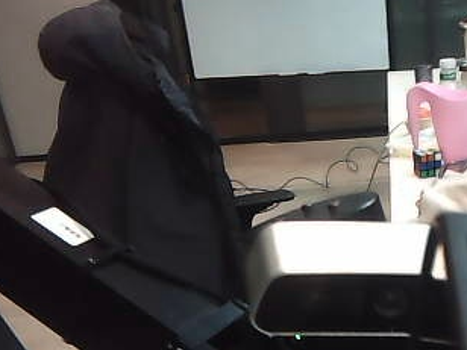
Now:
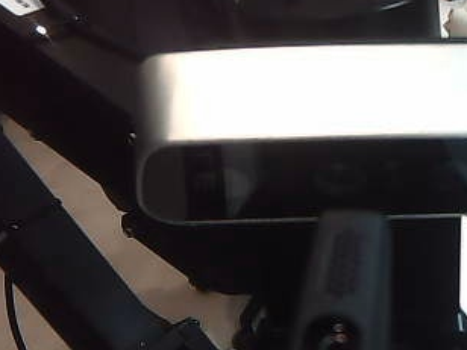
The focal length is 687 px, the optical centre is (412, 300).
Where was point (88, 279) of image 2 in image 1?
out of view
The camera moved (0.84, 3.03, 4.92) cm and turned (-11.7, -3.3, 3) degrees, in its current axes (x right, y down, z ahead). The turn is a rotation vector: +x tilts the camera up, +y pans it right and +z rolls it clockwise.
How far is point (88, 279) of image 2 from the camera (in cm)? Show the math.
Match in image 1: out of view, so can't triangulate
Estimated depth ≈ 39.2 cm
